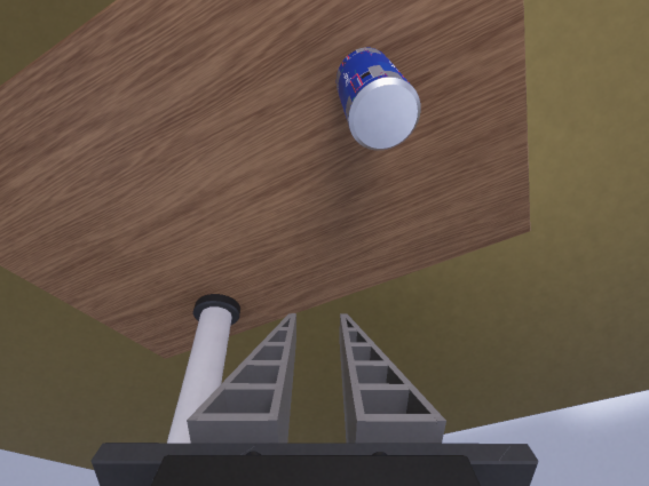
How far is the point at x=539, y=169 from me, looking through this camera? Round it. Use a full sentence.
The picture puts the point at x=539, y=169 at a depth of 145 cm.

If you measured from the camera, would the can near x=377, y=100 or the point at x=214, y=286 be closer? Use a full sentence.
Out of the can near x=377, y=100 and the point at x=214, y=286, closest to the camera is the can near x=377, y=100.

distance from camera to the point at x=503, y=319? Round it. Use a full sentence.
As far as I can tell, the point at x=503, y=319 is 226 cm from the camera.

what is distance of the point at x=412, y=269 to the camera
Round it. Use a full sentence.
The point at x=412, y=269 has a depth from the camera of 62 cm.

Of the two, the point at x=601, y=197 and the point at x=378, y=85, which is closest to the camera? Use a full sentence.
Comparing the point at x=601, y=197 with the point at x=378, y=85, the nearer to the camera is the point at x=378, y=85.

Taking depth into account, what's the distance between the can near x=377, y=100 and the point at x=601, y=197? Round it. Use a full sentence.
A string stretched from the can near x=377, y=100 to the point at x=601, y=197 would measure 185 cm.

